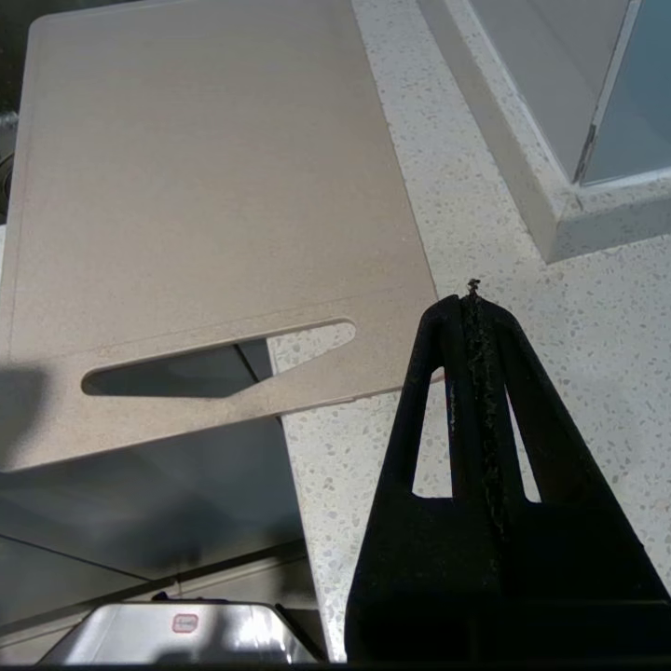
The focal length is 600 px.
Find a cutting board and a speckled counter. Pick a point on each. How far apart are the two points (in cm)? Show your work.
Cutting board: at (202, 213), depth ≈ 36.4 cm
Speckled counter: at (650, 390), depth ≈ 30.2 cm
Gap in the image plane ≈ 26.7 cm
Depth gap = 36.4 - 30.2 = 6.2 cm
Distance = sqrt(gap in the image plane^2 + depth gap^2) = sqrt(26.7^2 + 6.2^2) = 27.4 cm
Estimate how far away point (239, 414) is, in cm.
30.6
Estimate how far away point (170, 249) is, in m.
0.353
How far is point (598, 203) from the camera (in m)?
0.317
